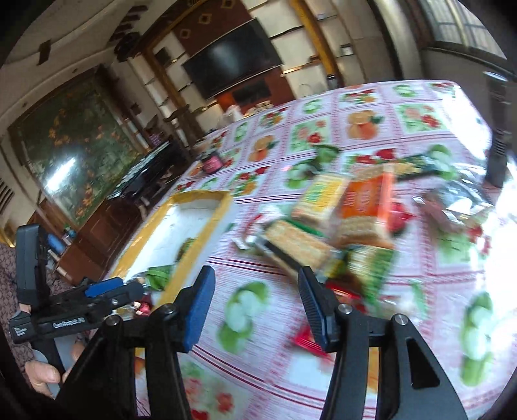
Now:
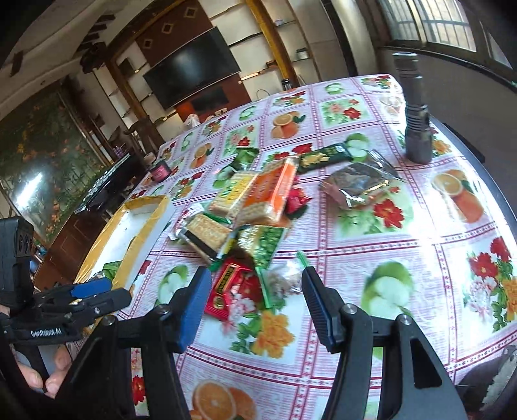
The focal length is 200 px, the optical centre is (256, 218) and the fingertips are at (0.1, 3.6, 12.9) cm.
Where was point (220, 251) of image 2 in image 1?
[321, 272]
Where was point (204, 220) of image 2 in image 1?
[288, 229]
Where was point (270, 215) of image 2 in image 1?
[380, 234]
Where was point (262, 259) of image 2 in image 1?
[371, 286]
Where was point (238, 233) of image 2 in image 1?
[347, 254]
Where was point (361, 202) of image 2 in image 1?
[461, 225]
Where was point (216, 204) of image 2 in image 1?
[302, 210]
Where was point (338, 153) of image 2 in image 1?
[427, 165]
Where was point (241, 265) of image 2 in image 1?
[348, 291]
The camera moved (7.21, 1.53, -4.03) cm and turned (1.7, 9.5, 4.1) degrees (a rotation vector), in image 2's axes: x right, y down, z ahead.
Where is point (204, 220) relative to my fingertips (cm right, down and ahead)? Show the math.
Match in image 1: (288, 229)
Lens distortion: small
Without the rotation = (288, 229) rotated by (-1.7, -9.5, -4.1) degrees = (256, 234)
Disparity in x = 256 − 204 = 52 px
Pixels from centre = 256 − 256 = 0 px
Depth = (focal length × move right − pixels from centre × move ahead) ÷ disparity = (200 × 7.21 − 0 × (-4.03)) ÷ 52 = (1442 − 0) ÷ 52 = 1442 ÷ 52 = 27.7 cm
Right of the camera ≈ -7.4 cm
Down from the camera ≈ 0.3 cm
Offset = (right, down, depth) − fingertips = (-7.4, 0.3, 27.7) − (0.1, 3.6, 12.9) = (-7.5, -3.3, 14.8) cm
Would the fingertips close on that exact spot? no
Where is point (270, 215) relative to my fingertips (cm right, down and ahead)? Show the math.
Match in image 1: (380, 234)
Lens distortion: too large to triangulate
Depth by eye ≈ 20.8 cm
Right of the camera = (x − centre x) × depth ÷ focal length = (270 − 256) × 20.8 ÷ 200 = 1.5 cm
Down from the camera = (y − centre y) × depth ÷ focal length = (215 − 218) × 20.8 ÷ 200 = -0.3 cm
Offset = (right, down, depth) − fingertips = (1.5, -0.3, 20.8) − (0.1, 3.6, 12.9) = (1.4, -3.9, 7.9) cm
Would the fingertips close on that exact spot? no
